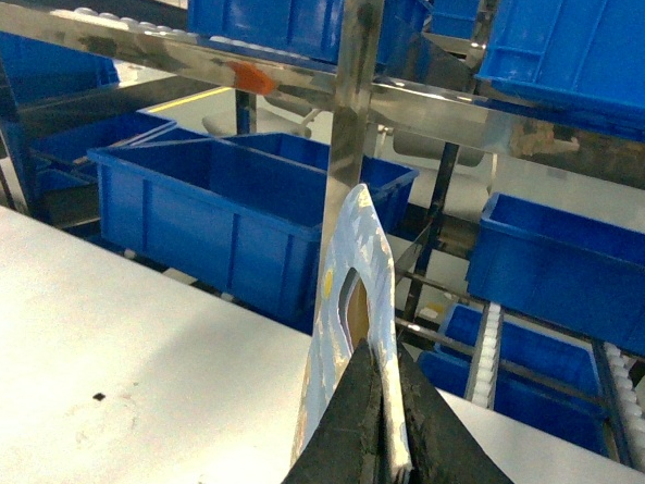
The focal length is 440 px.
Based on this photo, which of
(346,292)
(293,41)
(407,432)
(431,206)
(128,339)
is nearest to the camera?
(407,432)

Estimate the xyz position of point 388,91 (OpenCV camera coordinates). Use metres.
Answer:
(0.059, -0.133, 0.385)

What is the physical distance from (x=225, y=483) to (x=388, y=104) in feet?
1.295

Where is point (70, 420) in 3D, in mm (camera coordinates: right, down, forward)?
(-269, 191, 469)

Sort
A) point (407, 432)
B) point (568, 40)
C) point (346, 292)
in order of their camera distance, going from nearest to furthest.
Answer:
point (407, 432) → point (346, 292) → point (568, 40)

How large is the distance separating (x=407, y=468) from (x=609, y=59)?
363mm

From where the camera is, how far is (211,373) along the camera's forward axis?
21.09 inches

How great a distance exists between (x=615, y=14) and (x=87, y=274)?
70.9 centimetres

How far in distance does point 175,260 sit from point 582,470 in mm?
660

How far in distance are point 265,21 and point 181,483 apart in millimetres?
675

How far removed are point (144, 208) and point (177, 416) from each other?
398 millimetres

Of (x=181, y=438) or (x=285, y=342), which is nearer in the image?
(x=181, y=438)

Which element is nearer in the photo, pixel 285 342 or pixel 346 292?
pixel 346 292

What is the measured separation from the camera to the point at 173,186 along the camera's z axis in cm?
70.5

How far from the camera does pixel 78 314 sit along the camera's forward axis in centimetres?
60.5

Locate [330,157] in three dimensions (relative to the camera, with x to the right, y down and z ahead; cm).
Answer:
(0.8, -8.6, 44.2)

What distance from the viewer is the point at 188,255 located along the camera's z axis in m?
0.745

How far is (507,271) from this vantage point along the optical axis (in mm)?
845

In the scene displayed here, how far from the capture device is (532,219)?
1049mm

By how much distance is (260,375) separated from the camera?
1.770ft

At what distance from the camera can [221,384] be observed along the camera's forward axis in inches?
20.63

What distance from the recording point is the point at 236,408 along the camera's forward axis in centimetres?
49.7
